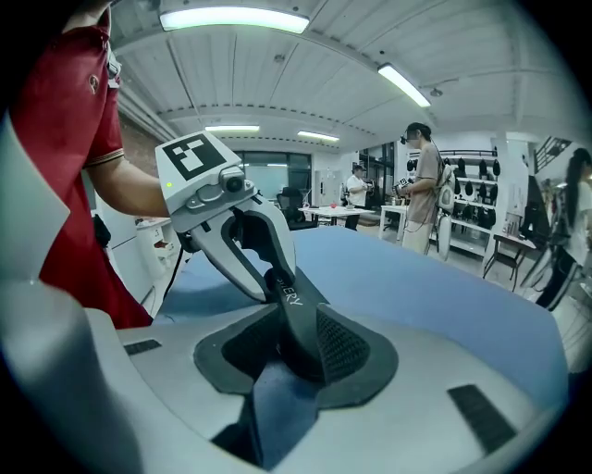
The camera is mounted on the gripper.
How far is the case at column 301, row 316 from me, looking through this camera in feet? 0.3 feet
depth of the surface at column 227, row 273
In feet, please. 0.4 feet
Out of the surface at column 399, row 278 and the surface at column 270, row 134, which one is the farther away? the surface at column 270, row 134
What distance separates the surface at column 325, row 157 from the camera in feet? 16.4 feet
Please tell me the depth of the surface at column 252, row 169 as seen from the camera. In feet, please. 15.3 feet
Depth to the surface at column 334, row 199, please. In feet, please. 17.6 feet
Could you tell me how far apart the case at column 301, row 316 and the surface at column 254, row 113 really are in feet? 12.2 feet
